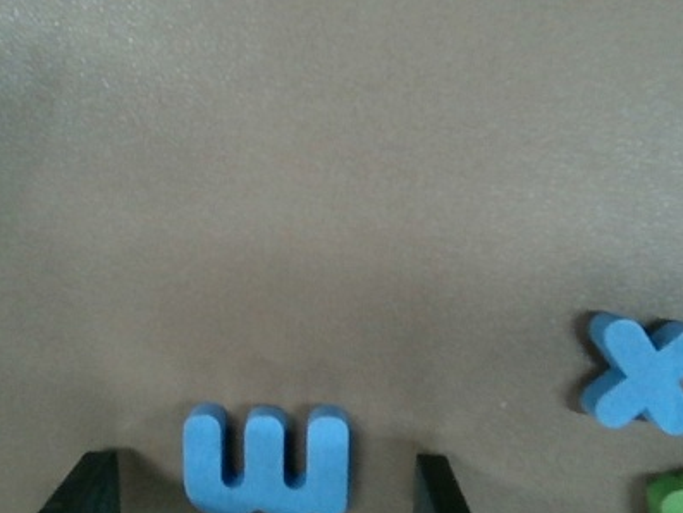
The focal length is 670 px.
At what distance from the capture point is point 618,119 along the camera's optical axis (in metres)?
0.146

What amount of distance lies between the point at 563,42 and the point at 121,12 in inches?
3.70

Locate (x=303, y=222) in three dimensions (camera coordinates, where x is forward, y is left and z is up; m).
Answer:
(0.146, 0.008, 0.007)

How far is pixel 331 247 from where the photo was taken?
0.147m

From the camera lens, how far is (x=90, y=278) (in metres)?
0.146

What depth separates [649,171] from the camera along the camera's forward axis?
0.148 metres

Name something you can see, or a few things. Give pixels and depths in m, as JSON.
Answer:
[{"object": "blue three-pronged letter", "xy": [269, 462], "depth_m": 0.146}]

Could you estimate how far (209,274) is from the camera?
0.147 metres

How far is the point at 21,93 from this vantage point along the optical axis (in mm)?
139

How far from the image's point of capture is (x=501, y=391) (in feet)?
0.502

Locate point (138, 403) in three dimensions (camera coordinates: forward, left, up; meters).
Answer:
(0.150, 0.046, -0.034)

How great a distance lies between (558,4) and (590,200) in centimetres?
4.2

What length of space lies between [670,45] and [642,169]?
0.027 m

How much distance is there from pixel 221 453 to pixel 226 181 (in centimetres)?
6.0

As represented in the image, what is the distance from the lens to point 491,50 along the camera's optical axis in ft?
0.469
